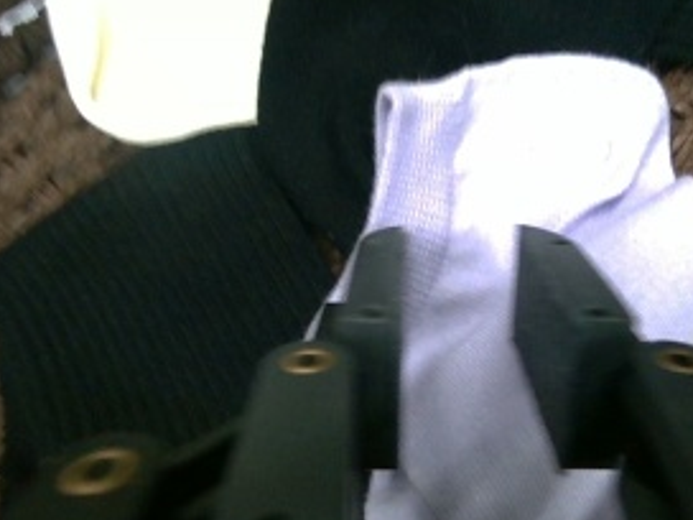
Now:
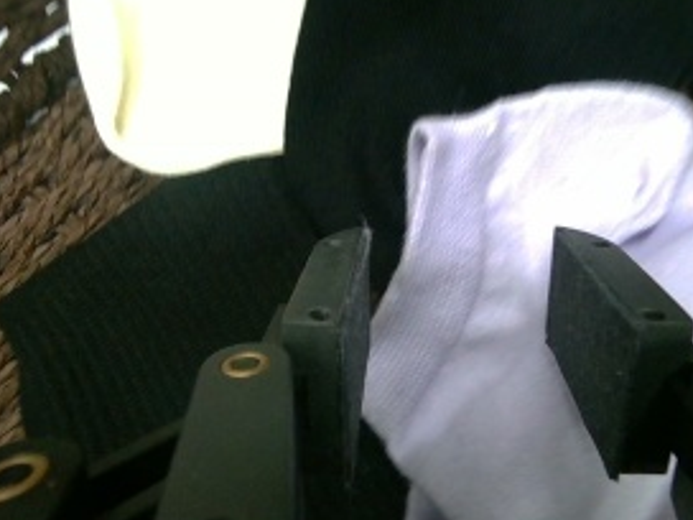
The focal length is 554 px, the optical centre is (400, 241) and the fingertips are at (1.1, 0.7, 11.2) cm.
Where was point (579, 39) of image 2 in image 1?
[546, 10]
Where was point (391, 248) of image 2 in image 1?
[358, 211]
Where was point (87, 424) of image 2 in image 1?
[63, 389]
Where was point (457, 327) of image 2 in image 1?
[423, 291]
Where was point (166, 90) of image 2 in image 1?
[141, 59]
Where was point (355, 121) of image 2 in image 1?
[326, 90]
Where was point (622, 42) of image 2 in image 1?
[589, 13]
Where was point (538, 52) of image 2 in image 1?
[506, 22]
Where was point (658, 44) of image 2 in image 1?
[625, 17]
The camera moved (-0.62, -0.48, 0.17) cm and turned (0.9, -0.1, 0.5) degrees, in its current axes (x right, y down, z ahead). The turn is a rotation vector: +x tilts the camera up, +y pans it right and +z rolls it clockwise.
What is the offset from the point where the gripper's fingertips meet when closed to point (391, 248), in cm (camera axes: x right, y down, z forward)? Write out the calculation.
In image 1: (358, 211)
Lens distortion: small
Without the rotation = (358, 211) rotated by (-0.9, 0.1, -0.5) degrees = (359, 220)
Disparity in x = 359 − 391 = -32 px
Pixels from centre = 359 − 400 = -41 px
Depth = (focal length × move right − pixels from centre × move ahead) / disparity = (554 × (-0.62) − (-41) × 0.17) / (-32) = (-343.48 − (-6.97)) / (-32) = -336.51 / (-32) = 10.5 cm
Right of the camera = (x − centre x) × depth / focal length = (391 − 400) × 10.5 / 554 = -0.2 cm
Down from the camera = (y − centre y) × depth / focal length = (248 − 241) × 10.5 / 554 = 0.1 cm
Offset = (right, down, depth) − fingertips = (-0.2, 0.1, 10.5) − (1.1, 0.7, 11.2) = (-1.3, -0.6, -0.7) cm
Would closing now pinch that exact spot? yes
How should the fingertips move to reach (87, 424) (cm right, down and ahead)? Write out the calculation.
In image 1: (63, 389)
Lens distortion: small
Without the rotation = (63, 389) rotated by (-0.9, 0.1, -0.5) degrees = (64, 401)
Disparity in x = 64 − 87 = -23 px
Pixels from centre = 64 − 400 = -336 px
Depth = (focal length × move right − pixels from centre × move ahead) / disparity = (554 × (-0.62) − (-336) × 0.17) / (-23) = (-343.48 − (-57.12)) / (-23) = -286.36 / (-23) = 12.5 cm
Right of the camera = (x − centre x) × depth / focal length = (87 − 400) × 12.5 / 554 = -7.1 cm
Down from the camera = (y − centre y) × depth / focal length = (424 − 241) × 12.5 / 554 = 4.1 cm
Offset = (right, down, depth) − fingertips = (-7.1, 4.1, 12.5) − (1.1, 0.7, 11.2) = (-8.2, 3.4, 1.3) cm
Would closing now pinch that exact spot? no
